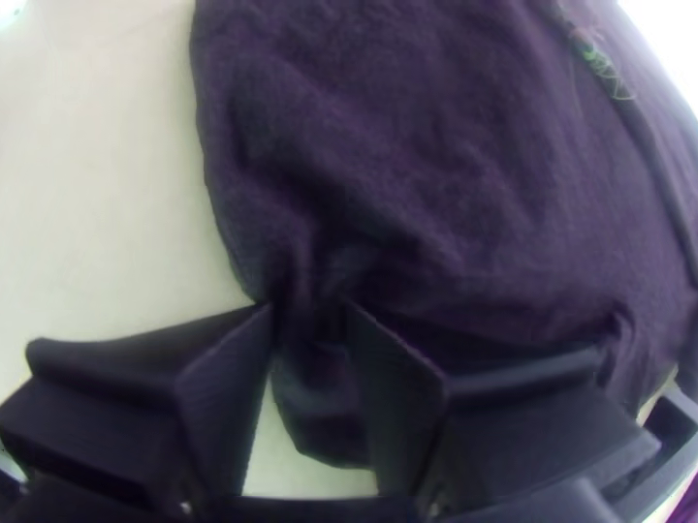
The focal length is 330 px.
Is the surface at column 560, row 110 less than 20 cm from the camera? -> Yes.
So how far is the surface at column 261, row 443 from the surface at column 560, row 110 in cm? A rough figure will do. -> About 20 cm.
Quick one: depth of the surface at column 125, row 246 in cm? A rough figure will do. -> About 11 cm.
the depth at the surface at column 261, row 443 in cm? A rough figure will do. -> About 11 cm.
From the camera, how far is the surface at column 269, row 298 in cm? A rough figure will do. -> About 11 cm.
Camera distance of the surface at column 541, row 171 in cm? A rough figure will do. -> About 12 cm.
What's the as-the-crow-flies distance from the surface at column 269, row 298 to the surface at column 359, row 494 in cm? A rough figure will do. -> About 9 cm.
